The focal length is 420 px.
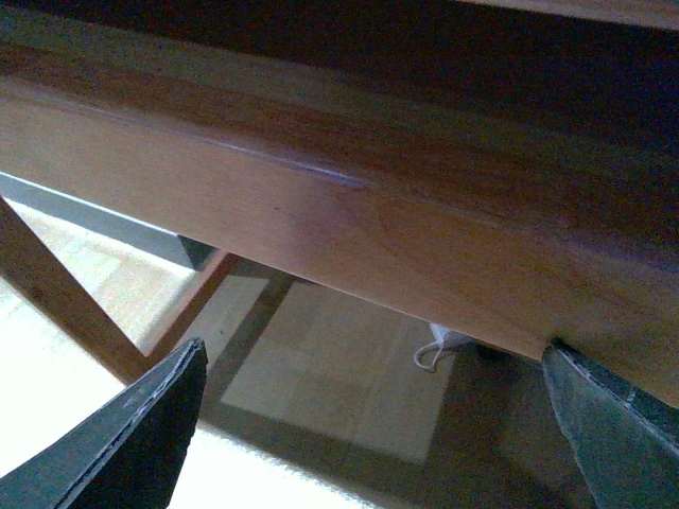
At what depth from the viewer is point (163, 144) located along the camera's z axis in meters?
0.105

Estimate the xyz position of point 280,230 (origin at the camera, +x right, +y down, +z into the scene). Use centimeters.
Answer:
(-1.5, -0.8, 11.1)

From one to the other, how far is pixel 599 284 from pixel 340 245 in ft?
0.185

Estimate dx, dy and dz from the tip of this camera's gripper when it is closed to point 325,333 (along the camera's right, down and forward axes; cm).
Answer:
(-3.6, 12.2, 72.9)

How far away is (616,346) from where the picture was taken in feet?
0.308

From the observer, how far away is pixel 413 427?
711mm

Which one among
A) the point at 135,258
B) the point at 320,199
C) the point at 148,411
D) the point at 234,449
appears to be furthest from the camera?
the point at 135,258

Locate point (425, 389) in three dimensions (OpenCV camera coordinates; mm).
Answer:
(154, 233, 755)

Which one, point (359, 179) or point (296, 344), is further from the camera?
point (296, 344)

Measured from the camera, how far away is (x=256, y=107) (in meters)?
0.103

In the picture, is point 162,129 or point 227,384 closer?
point 162,129

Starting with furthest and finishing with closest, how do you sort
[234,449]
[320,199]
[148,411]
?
[234,449] > [320,199] > [148,411]

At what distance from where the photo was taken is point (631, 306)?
83 millimetres

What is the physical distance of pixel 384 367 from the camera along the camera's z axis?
0.781m

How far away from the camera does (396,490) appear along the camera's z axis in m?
0.649

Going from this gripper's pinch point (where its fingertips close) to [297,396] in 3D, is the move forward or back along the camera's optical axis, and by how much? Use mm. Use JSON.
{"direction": "forward", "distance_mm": 647}

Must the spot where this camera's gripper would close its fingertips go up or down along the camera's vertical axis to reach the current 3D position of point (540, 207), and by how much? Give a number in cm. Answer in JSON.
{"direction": "up", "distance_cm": 3.3}

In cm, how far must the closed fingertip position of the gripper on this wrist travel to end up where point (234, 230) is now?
5.2

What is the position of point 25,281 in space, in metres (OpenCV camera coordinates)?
(-0.331, 0.023, 0.441)

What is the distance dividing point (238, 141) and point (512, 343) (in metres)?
0.084

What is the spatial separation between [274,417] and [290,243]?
67.6 centimetres

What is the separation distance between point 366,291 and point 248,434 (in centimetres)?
67.2

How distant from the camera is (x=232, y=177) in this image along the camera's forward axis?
10.2 cm

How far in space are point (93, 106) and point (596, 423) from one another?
0.452 feet

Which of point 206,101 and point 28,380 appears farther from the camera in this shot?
point 28,380

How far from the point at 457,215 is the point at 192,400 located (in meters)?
0.068

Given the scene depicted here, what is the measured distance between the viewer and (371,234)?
97mm
